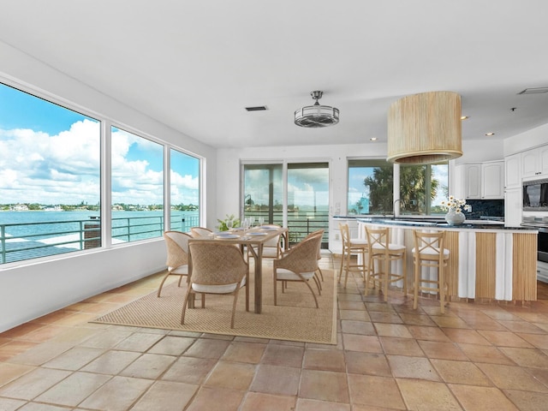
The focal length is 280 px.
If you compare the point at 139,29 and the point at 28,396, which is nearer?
the point at 28,396

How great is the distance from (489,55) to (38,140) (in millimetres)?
5414

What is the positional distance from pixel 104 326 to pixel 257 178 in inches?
204

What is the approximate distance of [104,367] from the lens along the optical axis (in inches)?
78.9

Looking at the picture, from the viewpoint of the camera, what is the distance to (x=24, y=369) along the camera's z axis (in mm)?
1977

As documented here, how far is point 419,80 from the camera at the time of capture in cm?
321

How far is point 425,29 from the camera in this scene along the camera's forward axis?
227cm

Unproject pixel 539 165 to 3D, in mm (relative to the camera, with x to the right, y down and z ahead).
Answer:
(4331, -649, 4617)

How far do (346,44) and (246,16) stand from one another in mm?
927

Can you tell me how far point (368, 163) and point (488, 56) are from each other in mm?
4166

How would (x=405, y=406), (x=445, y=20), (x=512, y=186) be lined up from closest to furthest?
(x=405, y=406) < (x=445, y=20) < (x=512, y=186)

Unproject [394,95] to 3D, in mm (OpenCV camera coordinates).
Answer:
(1559, -1426, 3674)

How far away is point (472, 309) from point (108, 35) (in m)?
4.57

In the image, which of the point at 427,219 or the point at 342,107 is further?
the point at 427,219

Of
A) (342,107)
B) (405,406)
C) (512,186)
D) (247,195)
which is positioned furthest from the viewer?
(247,195)

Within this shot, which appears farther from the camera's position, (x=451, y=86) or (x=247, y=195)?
(x=247, y=195)

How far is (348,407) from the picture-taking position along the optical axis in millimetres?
1612

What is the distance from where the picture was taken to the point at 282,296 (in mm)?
3574

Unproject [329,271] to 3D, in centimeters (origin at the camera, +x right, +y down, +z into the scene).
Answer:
(98, 116, 500)

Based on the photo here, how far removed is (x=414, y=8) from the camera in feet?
6.65

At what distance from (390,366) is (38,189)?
18.2 ft

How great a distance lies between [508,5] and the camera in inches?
78.4

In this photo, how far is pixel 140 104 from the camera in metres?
4.16
